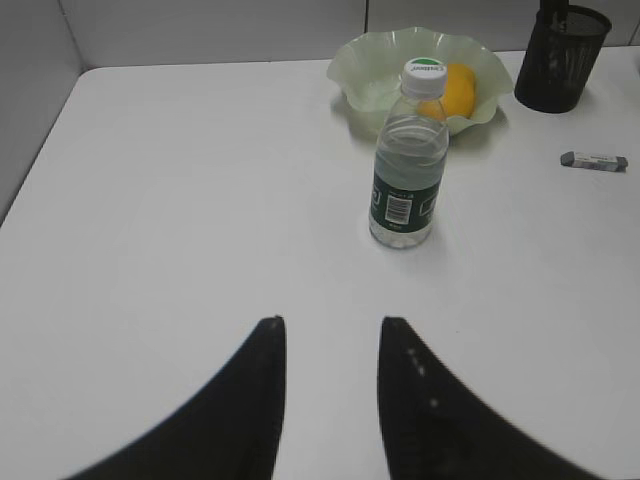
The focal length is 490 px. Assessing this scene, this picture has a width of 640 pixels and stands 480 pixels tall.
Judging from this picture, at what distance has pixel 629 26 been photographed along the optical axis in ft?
2.34

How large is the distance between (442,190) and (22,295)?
407 millimetres

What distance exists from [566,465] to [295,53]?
0.70 metres

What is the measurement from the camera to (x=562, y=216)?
19.27 inches

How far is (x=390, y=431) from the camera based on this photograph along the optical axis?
0.10m

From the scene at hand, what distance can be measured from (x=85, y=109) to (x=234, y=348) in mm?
401

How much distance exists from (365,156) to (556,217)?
0.21m

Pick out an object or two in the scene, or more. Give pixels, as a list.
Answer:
- water bottle (409,151)

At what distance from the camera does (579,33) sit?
23.21 inches

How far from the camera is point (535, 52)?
23.07 inches

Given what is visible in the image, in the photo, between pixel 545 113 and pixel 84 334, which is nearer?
pixel 84 334

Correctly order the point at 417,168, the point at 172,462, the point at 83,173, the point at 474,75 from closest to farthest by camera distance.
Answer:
the point at 172,462, the point at 417,168, the point at 83,173, the point at 474,75

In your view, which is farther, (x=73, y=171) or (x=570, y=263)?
(x=73, y=171)

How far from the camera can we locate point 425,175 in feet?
1.31

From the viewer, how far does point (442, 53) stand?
64.5 centimetres

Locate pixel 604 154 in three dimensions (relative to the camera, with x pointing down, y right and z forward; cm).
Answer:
(-7.6, 31.9, 55.7)

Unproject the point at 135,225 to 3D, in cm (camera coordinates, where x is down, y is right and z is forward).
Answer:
(0.3, -18.1, 48.4)

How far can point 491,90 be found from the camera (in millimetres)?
578
